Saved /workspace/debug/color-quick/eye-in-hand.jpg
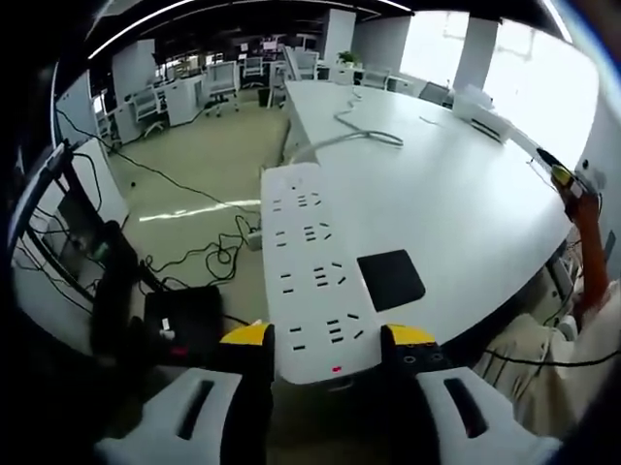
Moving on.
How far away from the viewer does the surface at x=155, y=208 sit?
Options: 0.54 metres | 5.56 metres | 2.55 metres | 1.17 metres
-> 1.17 metres
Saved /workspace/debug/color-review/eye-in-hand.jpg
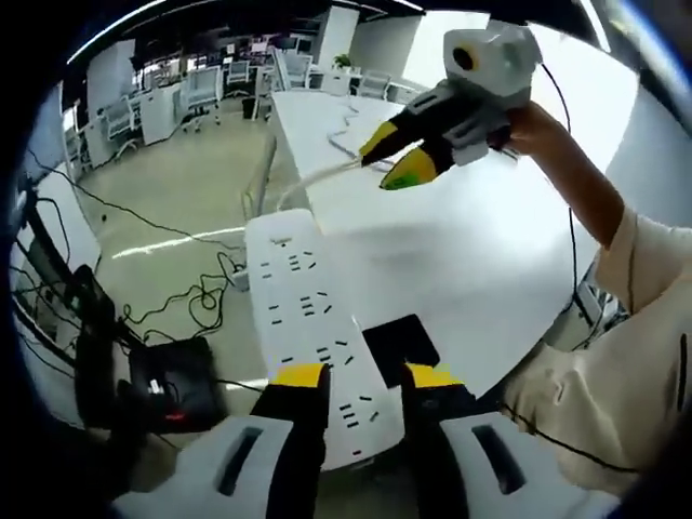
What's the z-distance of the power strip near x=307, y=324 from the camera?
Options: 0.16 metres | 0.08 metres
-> 0.16 metres
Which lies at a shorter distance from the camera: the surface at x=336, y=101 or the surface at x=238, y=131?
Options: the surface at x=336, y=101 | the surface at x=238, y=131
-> the surface at x=336, y=101
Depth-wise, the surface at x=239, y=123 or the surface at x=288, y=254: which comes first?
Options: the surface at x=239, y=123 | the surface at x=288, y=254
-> the surface at x=288, y=254
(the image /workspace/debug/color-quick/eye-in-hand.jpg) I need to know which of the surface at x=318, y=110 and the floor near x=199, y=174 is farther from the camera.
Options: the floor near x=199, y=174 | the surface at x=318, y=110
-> the floor near x=199, y=174
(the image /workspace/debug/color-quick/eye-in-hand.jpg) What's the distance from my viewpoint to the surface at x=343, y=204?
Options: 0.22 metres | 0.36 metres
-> 0.22 metres
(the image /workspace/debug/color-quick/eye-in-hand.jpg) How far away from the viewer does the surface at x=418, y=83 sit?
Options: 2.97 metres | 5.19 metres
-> 2.97 metres
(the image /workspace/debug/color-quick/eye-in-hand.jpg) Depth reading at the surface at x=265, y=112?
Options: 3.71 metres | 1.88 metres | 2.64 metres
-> 2.64 metres
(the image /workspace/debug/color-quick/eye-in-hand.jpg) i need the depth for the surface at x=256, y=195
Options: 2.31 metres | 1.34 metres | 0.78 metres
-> 1.34 metres
